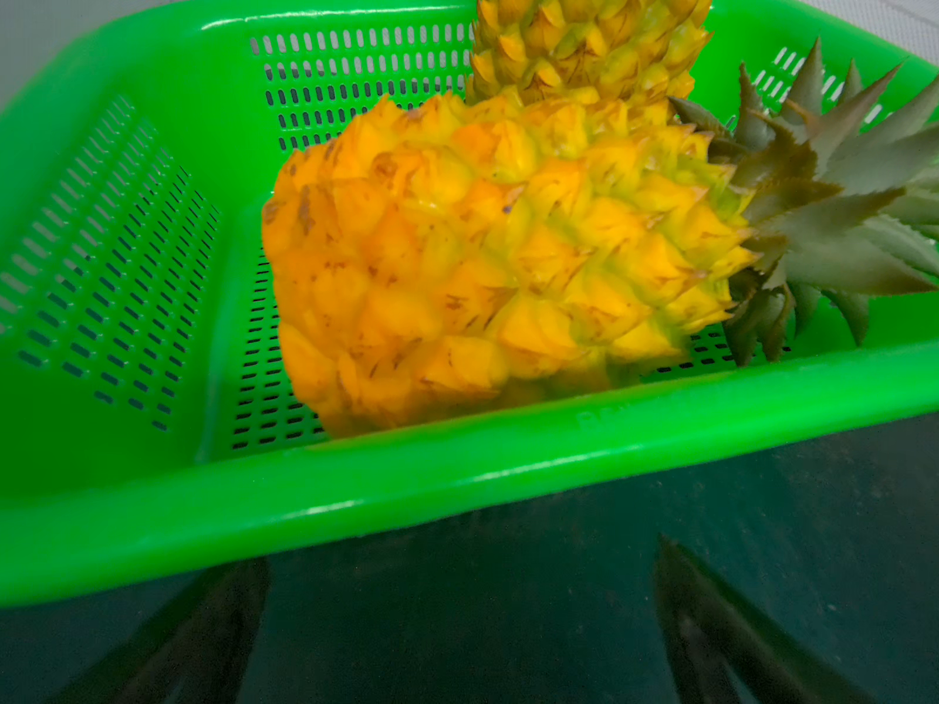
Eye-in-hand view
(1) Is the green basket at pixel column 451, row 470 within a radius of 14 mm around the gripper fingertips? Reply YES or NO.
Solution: NO
